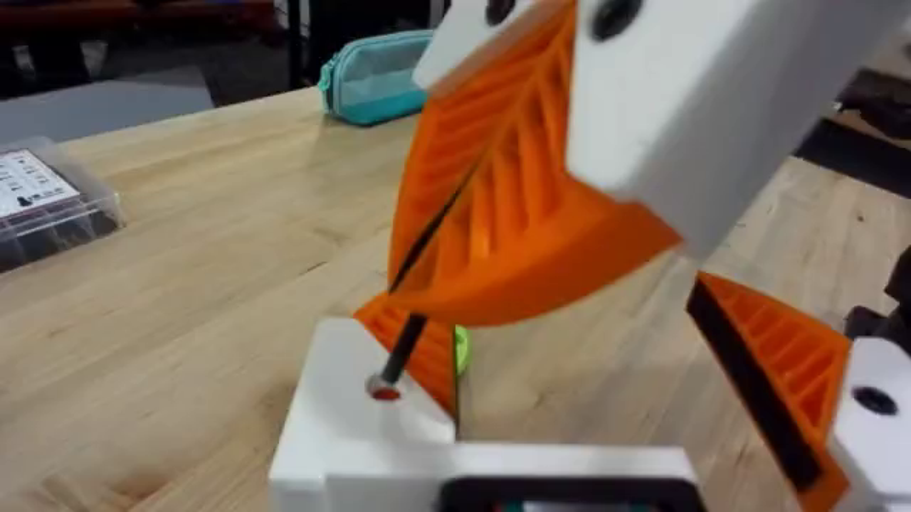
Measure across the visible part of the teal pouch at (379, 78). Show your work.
True size ≈ 10.5 cm
Edge pixels: (372, 36), (387, 121)
Size in pixels = sqrt((387 - 372)^2 + (121 - 36)^2) = 86 px
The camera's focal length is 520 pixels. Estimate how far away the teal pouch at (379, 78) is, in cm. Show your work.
Distance from the camera = focal length * true size / size in pixels = 520 * 10.5 / 86 = 63.5 cm
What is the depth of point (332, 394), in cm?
11.7
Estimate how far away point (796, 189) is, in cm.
71.3
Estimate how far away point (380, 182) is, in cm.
55.9
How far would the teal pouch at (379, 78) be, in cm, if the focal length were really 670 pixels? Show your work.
Distance from the camera = focal length * true size / size in pixels = 670 * 10.5 / 86 = 81.8 cm
